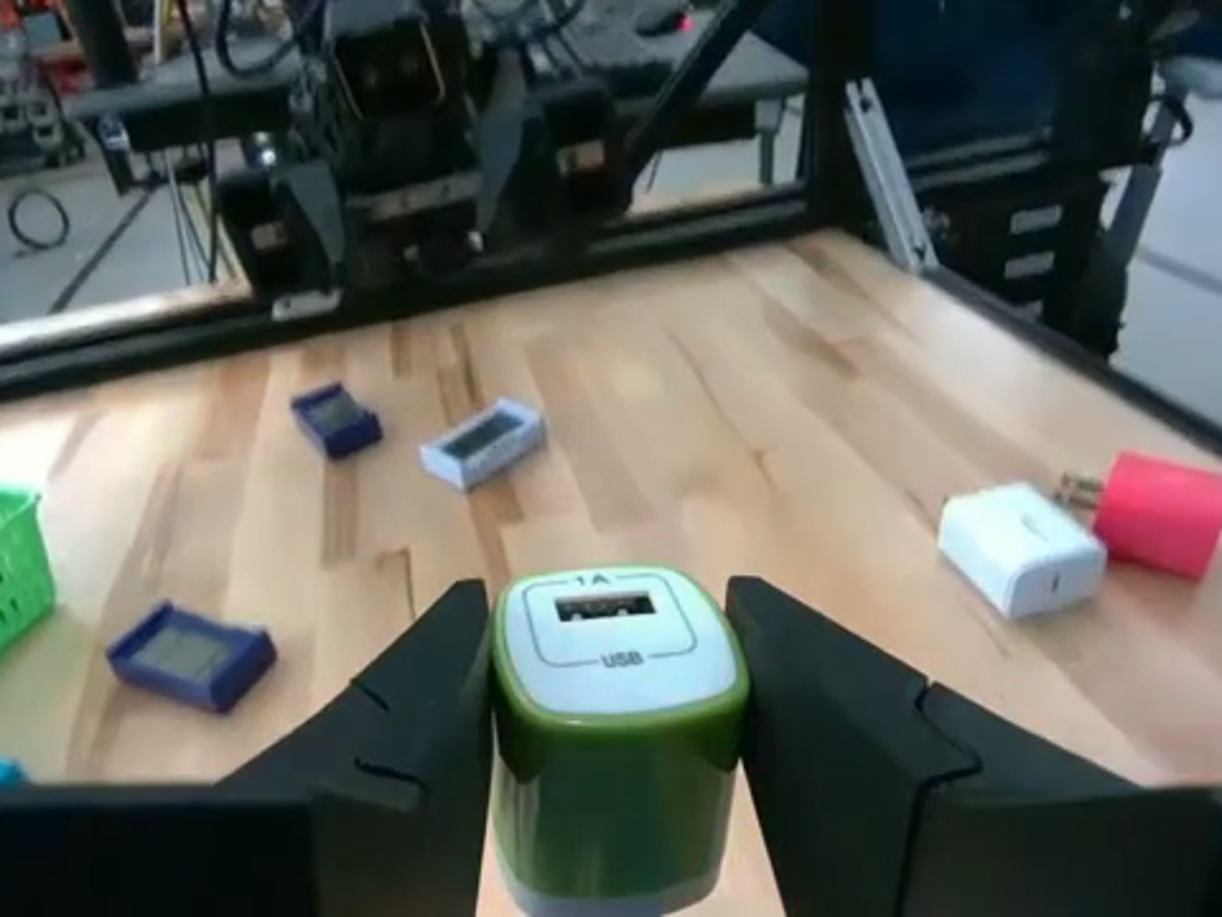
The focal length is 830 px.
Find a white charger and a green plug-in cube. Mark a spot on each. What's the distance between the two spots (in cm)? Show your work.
White charger: at (1032, 559), depth ≈ 29.3 cm
Green plug-in cube: at (619, 663), depth ≈ 8.1 cm
Gap in the image plane ≈ 16.8 cm
Depth gap = 29.3 - 8.1 = 21.2 cm
Straight-line distance = sqrt(gap in the image plane^2 + depth gap^2) = sqrt(16.8^2 + 21.2^2) = 27.0 cm
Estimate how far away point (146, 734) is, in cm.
32.0
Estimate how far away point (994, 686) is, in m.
0.28
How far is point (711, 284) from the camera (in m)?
0.60
